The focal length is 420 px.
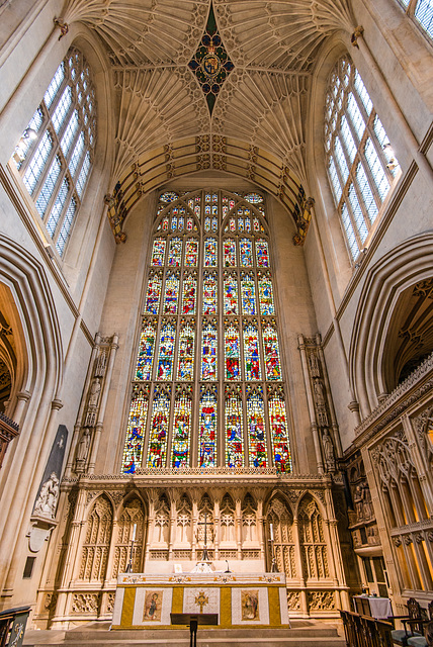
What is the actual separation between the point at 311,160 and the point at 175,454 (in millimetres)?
10941

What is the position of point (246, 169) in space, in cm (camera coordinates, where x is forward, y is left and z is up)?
(1795, -128, 661)

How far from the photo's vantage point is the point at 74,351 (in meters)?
11.9

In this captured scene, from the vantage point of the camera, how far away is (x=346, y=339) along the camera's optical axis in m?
11.2

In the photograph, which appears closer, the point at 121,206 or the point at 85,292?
the point at 85,292

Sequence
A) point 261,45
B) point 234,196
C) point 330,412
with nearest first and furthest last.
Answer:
point 330,412 → point 261,45 → point 234,196

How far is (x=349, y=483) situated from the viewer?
34.9 ft

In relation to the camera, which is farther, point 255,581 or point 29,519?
point 29,519

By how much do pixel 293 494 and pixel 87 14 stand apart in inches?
573

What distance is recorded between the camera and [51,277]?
34.4 ft

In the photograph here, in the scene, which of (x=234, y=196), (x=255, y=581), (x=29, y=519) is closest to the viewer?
(x=255, y=581)

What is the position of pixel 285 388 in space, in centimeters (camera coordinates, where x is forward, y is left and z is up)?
(1339, -222, -209)

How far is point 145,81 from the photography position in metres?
15.6

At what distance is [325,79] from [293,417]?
11538mm

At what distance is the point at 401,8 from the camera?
921cm

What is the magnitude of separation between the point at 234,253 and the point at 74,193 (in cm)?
651

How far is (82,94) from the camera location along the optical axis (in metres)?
13.6

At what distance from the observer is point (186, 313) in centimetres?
1518

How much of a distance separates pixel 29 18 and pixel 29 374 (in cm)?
796

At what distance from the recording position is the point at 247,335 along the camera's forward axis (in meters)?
14.7

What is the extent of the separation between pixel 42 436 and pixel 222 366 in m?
5.97

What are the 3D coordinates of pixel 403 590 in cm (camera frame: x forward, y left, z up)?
(741, -330, -474)

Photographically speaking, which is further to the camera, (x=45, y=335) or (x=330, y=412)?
(x=330, y=412)
